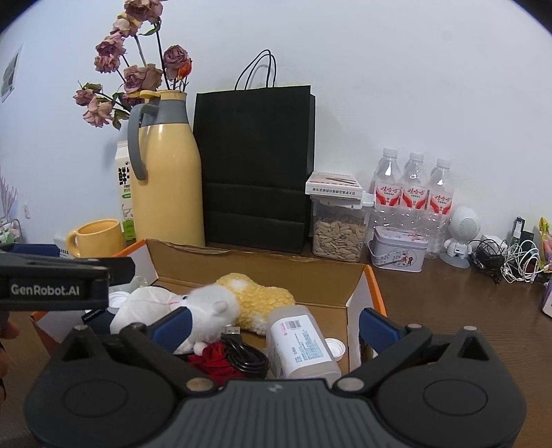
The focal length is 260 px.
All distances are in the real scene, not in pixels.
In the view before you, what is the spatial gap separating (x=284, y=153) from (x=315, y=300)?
27.4 cm

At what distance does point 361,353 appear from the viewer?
0.23 metres

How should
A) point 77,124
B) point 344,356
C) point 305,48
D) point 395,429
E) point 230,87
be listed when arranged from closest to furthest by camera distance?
point 395,429 → point 344,356 → point 305,48 → point 230,87 → point 77,124

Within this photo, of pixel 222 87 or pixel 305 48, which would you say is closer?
pixel 305 48

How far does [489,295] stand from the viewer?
360 millimetres

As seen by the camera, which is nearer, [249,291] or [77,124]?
[249,291]

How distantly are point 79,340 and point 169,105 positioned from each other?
1.387 feet

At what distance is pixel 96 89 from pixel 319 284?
704 millimetres

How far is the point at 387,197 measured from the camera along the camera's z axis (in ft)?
1.61

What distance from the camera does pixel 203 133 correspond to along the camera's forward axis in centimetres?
48.8

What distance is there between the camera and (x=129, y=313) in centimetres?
19.9

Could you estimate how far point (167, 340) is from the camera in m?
0.10

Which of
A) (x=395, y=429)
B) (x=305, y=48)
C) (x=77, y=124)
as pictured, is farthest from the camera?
(x=77, y=124)

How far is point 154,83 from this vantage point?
39.1cm

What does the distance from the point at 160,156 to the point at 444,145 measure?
1.922 ft

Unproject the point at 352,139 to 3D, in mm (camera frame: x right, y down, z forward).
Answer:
(169, -243, 516)

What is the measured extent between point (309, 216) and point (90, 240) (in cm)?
42.2

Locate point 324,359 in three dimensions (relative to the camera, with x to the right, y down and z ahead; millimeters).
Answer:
(35, 81, 174)

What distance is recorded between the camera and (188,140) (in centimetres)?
40.1

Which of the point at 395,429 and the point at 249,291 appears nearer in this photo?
the point at 395,429

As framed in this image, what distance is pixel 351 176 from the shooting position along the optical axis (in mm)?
543

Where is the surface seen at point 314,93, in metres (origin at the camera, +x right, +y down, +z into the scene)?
(0.085, -0.348, 0.495)

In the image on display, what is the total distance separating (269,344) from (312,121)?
0.41 metres
